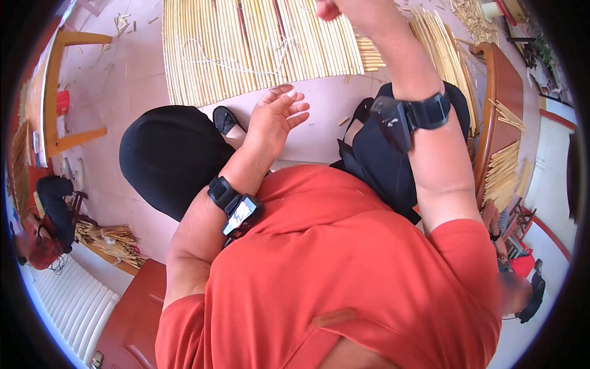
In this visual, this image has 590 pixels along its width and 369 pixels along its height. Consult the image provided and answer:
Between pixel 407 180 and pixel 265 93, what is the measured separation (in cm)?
29.4

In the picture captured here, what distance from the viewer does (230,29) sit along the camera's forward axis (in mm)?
262

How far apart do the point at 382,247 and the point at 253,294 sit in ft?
0.450

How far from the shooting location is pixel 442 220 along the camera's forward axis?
0.178 metres

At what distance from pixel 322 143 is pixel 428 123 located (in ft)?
1.655

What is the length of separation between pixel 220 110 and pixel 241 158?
0.398m

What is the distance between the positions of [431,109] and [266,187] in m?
0.263

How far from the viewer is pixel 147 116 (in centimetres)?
21.4

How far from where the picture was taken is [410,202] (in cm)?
28.6

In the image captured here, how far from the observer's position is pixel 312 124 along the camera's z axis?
25.05 inches

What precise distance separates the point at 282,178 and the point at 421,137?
0.222m

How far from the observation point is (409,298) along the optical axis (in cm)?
12.5

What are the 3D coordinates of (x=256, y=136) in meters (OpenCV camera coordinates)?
(-0.056, -0.060, 0.273)

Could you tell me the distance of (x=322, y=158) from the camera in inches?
26.62

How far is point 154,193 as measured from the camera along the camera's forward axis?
0.251m

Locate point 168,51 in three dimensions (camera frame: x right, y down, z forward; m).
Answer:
(-0.265, -0.262, 0.266)

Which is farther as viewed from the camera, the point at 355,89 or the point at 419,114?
the point at 355,89

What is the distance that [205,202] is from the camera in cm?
25.9

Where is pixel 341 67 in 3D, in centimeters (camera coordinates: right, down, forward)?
(8.4, -19.4, 29.0)
